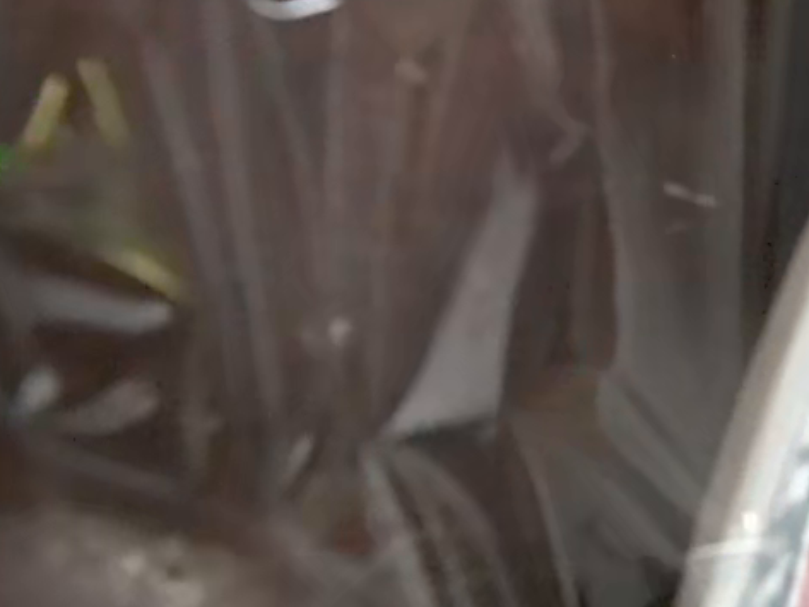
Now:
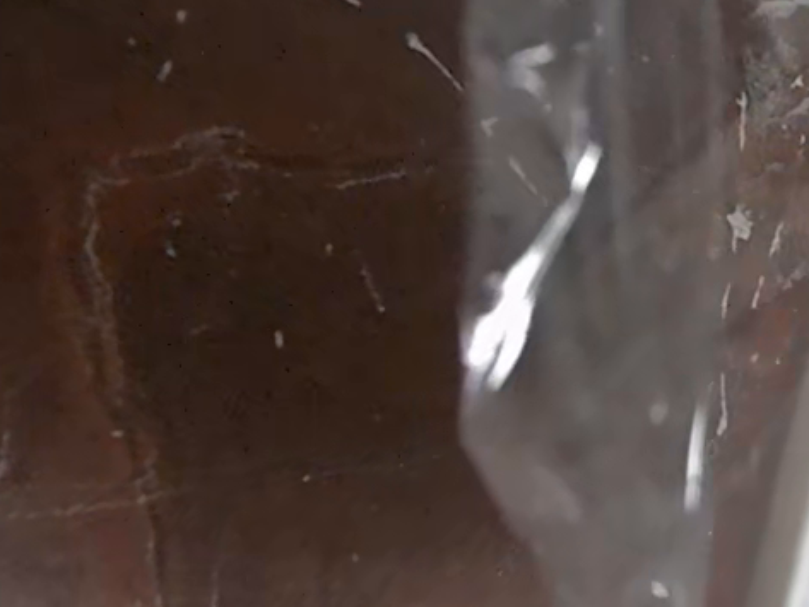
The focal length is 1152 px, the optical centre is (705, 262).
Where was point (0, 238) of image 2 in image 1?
out of view
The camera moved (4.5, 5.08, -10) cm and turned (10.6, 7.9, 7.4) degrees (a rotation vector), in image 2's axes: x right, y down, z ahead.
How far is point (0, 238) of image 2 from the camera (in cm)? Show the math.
Match in image 1: out of view, so can't triangulate
Estimated depth ≈ 14.5 cm
